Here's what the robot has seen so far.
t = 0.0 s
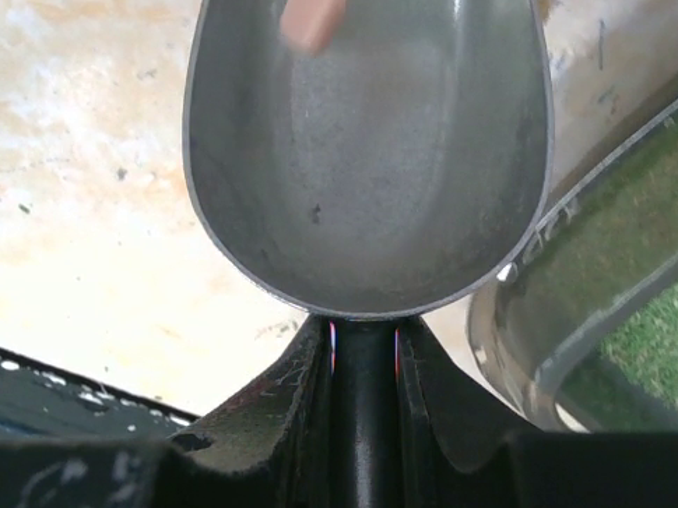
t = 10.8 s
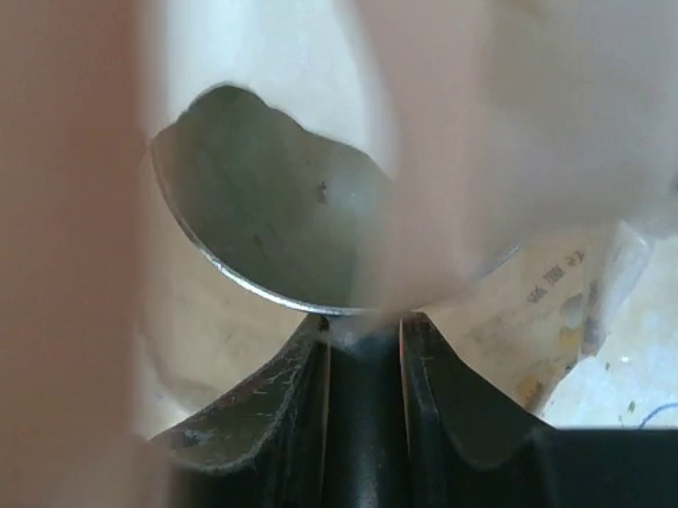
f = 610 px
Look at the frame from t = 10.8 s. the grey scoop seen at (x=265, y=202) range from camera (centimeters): 13.0
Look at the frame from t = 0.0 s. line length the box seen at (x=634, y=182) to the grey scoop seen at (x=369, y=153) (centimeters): 14.8
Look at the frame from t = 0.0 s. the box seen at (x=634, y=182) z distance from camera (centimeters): 24.0
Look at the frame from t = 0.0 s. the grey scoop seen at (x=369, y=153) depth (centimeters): 14.7
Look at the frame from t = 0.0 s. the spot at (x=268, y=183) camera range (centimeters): 14.7
